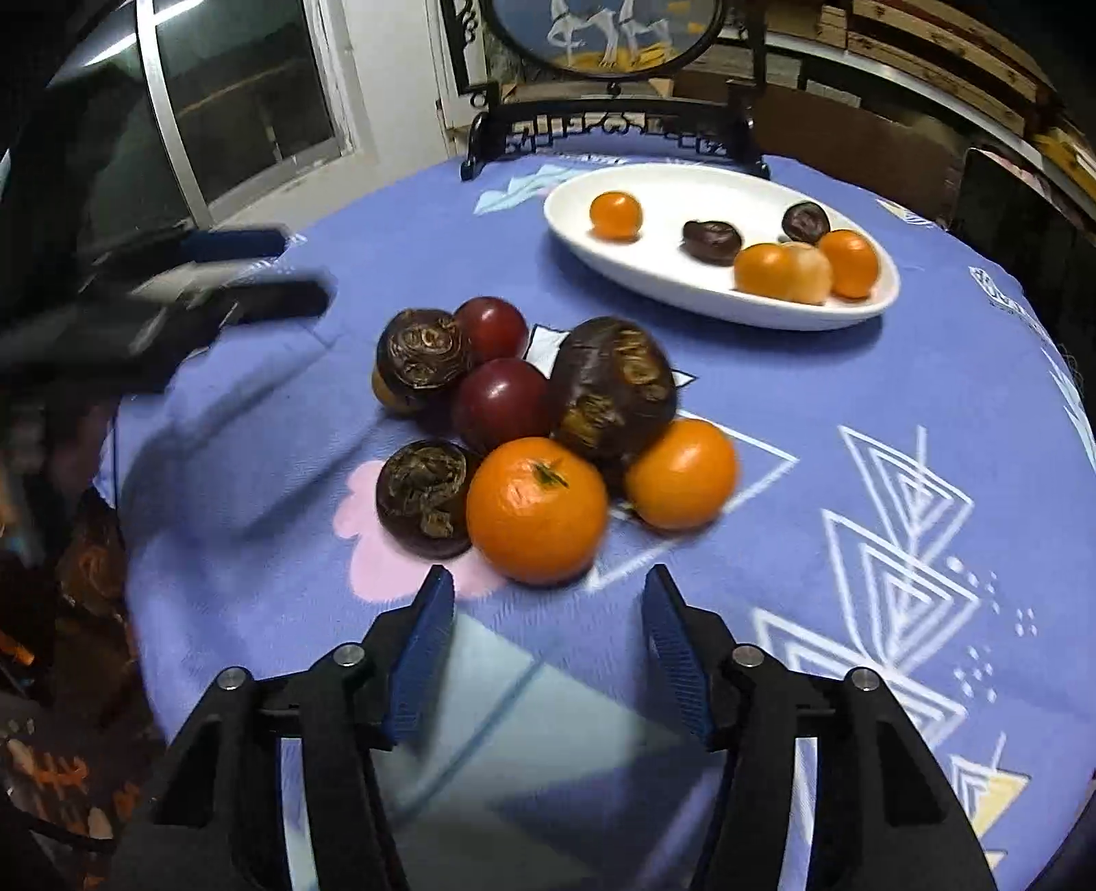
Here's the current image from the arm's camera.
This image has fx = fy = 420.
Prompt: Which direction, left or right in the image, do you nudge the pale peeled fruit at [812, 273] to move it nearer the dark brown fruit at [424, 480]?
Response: Left.

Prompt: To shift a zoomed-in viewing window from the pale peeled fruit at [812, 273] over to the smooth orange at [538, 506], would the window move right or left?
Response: Left.

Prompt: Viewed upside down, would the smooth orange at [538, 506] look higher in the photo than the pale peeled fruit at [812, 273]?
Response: Yes.

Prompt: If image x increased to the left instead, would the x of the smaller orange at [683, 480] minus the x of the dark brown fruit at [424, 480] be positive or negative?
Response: Negative.

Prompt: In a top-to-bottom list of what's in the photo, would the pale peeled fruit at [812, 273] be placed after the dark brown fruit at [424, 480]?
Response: No.

